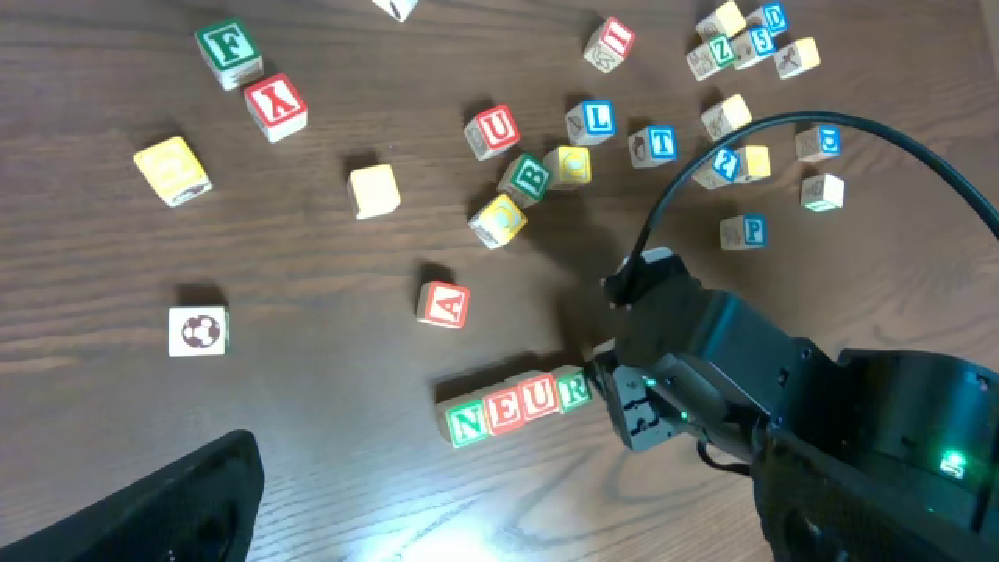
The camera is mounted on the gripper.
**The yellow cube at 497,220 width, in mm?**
Around 38 mm.

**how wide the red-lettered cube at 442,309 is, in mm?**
Around 35 mm.

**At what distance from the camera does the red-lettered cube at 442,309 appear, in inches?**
Around 15 in.

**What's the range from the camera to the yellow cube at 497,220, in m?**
Around 0.39 m.

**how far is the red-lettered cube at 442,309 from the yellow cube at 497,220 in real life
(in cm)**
Around 8 cm.

